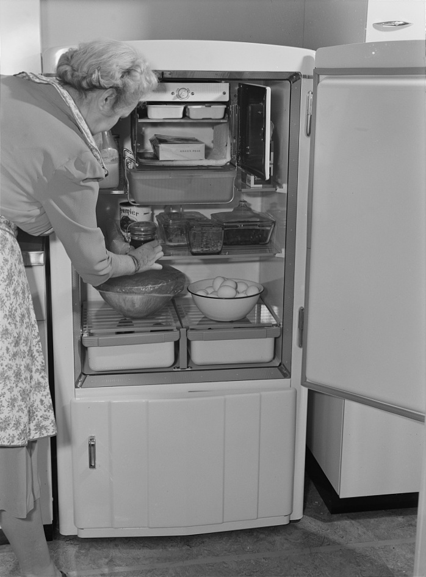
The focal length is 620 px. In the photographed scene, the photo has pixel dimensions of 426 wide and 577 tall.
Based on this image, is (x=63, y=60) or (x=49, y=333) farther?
(x=49, y=333)

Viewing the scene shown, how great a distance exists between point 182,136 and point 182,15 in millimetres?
535

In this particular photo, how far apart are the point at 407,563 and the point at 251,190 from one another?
4.07ft

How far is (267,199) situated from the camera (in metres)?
2.05

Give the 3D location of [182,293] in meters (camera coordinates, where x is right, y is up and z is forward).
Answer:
(-0.11, -0.02, 2.18)

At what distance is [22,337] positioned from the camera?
166cm

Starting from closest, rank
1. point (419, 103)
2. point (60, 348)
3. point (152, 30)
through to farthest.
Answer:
point (419, 103)
point (60, 348)
point (152, 30)

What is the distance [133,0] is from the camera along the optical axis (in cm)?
216

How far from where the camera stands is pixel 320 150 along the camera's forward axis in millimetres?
1692

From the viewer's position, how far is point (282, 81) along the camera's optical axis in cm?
180

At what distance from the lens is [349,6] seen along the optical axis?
2.12m

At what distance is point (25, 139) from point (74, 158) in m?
0.12

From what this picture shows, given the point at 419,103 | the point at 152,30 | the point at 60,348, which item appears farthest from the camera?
the point at 152,30

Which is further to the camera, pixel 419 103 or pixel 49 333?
pixel 49 333

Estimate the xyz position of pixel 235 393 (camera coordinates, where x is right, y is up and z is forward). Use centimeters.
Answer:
(7, -32, 191)

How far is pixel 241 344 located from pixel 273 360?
0.13 m

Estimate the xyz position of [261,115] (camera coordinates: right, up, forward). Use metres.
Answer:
(0.13, 0.48, 1.72)

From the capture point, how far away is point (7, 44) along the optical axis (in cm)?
183

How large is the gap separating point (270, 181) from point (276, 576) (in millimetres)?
1189

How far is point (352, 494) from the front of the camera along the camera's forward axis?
81.4 inches

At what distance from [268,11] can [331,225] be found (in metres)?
1.02

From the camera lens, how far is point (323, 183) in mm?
1692

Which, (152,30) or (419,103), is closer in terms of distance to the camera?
(419,103)
